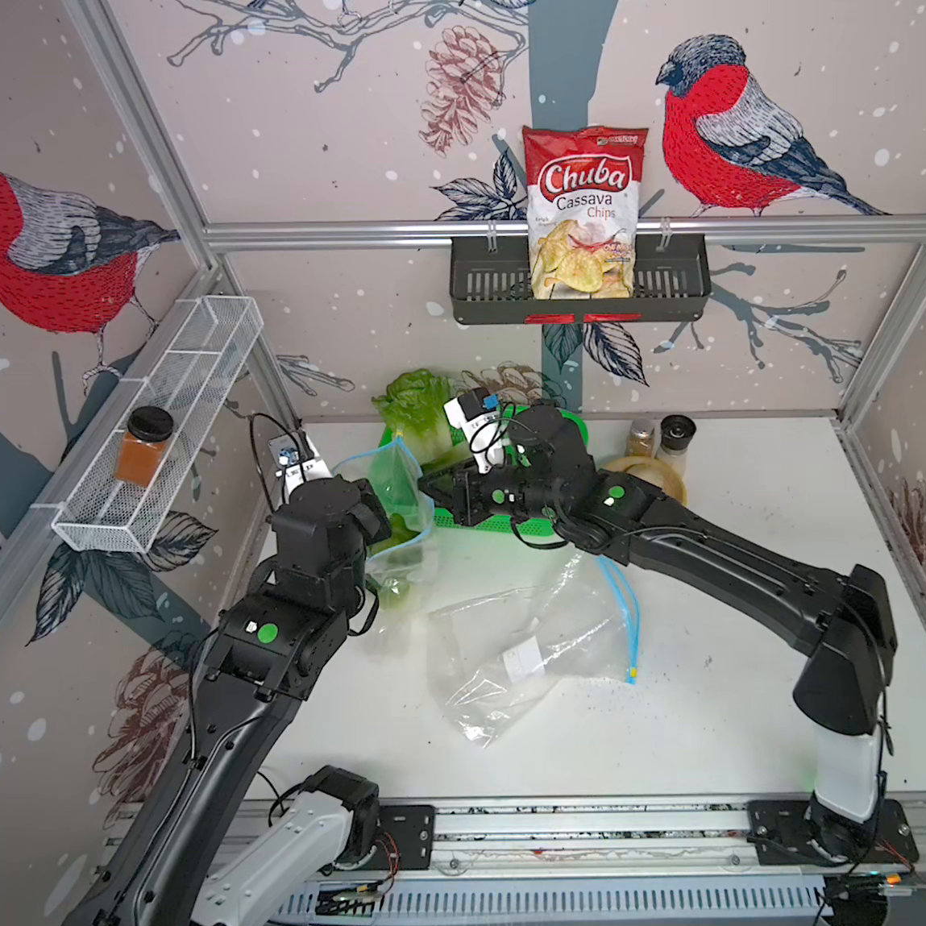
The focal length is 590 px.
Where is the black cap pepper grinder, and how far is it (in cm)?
(678, 429), 105.4 cm
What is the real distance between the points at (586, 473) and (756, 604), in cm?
20.2
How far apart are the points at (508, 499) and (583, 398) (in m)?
0.663
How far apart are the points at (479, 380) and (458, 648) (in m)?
0.558
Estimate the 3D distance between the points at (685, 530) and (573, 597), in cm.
42.1
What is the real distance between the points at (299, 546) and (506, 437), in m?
0.213
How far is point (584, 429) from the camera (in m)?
1.085
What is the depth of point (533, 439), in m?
0.562
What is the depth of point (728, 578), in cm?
50.9
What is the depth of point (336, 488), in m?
0.504
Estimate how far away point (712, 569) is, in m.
0.519
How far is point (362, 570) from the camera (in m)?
0.546
